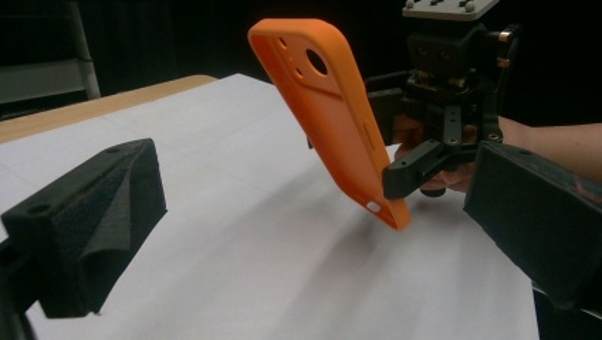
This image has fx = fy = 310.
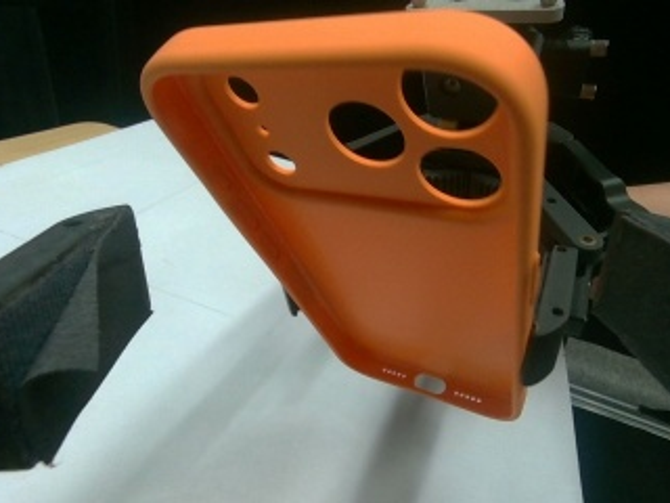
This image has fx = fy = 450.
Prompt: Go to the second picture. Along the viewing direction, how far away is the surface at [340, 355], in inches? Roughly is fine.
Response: about 7in

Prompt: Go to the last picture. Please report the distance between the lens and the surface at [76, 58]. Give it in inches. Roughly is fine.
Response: about 51in

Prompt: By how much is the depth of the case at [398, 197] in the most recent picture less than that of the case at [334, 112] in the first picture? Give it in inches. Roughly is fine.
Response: 3in

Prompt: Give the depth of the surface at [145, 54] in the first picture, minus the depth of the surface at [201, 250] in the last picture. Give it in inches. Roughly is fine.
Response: 69in

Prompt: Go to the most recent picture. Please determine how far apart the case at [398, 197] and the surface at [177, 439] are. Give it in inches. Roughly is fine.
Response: about 7in

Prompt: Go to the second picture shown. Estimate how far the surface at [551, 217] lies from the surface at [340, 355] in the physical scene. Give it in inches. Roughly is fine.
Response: about 4in

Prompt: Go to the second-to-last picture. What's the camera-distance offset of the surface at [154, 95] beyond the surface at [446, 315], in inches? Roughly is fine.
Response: about 12in

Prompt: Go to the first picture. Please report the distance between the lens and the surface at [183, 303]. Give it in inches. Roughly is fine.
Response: about 8in

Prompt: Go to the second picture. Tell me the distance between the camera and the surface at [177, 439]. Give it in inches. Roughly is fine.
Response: about 8in

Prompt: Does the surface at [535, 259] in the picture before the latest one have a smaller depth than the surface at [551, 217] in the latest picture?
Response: yes

